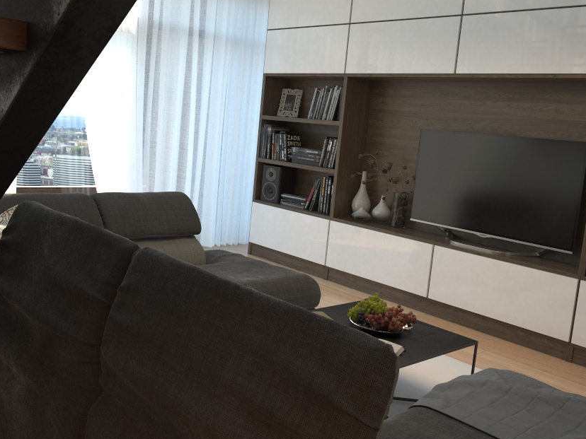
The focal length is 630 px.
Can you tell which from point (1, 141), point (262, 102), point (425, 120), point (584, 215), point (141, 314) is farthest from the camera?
point (262, 102)

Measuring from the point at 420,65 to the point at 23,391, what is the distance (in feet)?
12.1

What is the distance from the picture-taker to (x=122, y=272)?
125 centimetres

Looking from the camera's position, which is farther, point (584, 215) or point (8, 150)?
point (584, 215)

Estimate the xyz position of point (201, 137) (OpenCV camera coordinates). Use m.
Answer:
(-0.85, -0.76, 5.74)

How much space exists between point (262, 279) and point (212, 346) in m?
2.39

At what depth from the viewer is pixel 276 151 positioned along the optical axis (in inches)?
223

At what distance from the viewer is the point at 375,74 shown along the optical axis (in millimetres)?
4786

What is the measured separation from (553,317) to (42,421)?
129 inches

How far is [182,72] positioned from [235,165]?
1.06m

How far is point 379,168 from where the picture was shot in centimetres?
519

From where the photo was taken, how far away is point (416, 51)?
177 inches

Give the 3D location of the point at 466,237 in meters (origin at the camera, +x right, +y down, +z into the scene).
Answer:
(1.27, 0.13, 4.64)

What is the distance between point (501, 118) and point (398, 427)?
10.1 ft

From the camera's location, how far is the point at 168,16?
5262 mm

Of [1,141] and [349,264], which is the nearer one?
[1,141]

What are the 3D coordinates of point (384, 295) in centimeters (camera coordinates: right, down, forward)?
(69, 58, 482)

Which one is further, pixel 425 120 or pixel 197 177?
pixel 197 177

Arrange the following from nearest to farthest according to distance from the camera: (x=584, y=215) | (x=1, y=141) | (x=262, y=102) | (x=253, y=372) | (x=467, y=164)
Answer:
1. (x=253, y=372)
2. (x=1, y=141)
3. (x=584, y=215)
4. (x=467, y=164)
5. (x=262, y=102)

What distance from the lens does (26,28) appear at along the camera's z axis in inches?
42.3

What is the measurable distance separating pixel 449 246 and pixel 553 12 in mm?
1622

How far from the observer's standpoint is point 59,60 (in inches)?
42.1

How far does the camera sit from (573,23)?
12.1 feet
